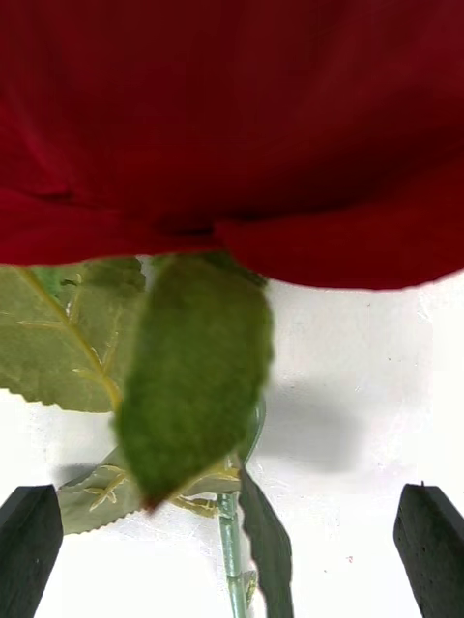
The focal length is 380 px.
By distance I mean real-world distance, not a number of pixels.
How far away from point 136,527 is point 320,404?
73mm

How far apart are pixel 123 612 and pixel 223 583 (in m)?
0.040

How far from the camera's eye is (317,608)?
143mm

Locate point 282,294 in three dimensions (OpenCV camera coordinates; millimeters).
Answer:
(13, -4, 95)

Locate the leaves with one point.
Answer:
(192,386)

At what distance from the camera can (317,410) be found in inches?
4.29

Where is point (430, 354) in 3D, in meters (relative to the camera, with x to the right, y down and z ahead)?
(0.055, 0.013, 0.104)

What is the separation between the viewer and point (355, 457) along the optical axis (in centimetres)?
11.6

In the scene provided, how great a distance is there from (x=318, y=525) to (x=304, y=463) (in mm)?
28

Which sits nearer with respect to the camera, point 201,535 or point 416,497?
point 416,497

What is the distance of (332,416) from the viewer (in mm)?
110

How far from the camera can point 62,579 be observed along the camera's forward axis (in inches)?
5.14

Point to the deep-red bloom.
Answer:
(233, 134)

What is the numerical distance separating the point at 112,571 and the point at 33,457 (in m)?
0.054

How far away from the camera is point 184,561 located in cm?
13.0

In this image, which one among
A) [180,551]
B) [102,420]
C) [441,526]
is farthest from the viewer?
[180,551]

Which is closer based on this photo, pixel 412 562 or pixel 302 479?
pixel 412 562

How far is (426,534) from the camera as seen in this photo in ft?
0.287

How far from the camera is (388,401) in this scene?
0.109 metres
